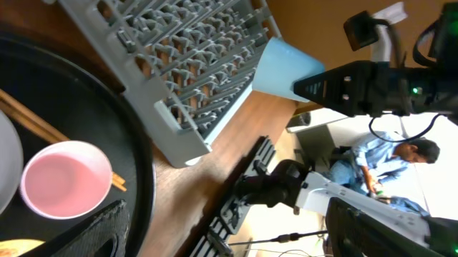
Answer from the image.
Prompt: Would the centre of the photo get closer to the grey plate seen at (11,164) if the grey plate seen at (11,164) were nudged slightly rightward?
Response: yes

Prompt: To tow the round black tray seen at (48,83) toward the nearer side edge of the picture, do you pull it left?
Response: yes

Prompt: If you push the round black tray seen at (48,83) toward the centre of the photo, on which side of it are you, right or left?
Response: left

